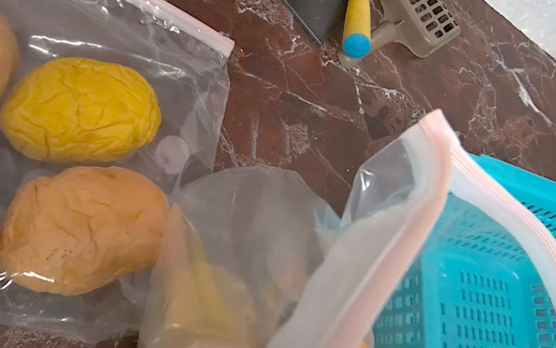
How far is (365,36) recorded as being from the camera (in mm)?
396

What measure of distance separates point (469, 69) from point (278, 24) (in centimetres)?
26.1

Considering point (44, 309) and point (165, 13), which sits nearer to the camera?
point (44, 309)

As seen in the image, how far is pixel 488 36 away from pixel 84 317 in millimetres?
544

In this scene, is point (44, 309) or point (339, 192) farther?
point (339, 192)

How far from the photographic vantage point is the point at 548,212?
1.243 feet

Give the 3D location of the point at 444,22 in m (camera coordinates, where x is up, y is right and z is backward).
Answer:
(0.158, 0.185, -0.494)

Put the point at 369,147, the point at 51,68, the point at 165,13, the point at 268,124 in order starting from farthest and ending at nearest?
the point at 369,147, the point at 268,124, the point at 165,13, the point at 51,68

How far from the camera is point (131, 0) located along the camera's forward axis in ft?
1.050

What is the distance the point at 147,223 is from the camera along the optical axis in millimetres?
257

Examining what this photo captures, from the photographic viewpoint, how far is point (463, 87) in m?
0.518

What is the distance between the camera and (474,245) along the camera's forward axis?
421mm

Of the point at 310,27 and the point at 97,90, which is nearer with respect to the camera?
the point at 97,90

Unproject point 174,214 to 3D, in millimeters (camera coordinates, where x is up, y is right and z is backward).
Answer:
(-22, -62, -276)

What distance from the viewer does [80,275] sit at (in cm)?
24.2

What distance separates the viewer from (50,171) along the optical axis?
28.6cm

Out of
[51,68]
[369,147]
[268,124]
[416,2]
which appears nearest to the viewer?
[51,68]

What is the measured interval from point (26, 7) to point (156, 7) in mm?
83

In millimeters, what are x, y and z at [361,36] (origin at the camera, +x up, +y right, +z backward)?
(114, 74, -395)

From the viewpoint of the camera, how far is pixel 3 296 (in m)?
0.259

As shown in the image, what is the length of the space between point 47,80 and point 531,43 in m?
0.618

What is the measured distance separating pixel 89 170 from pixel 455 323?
1.083 feet

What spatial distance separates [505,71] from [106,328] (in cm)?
53.3
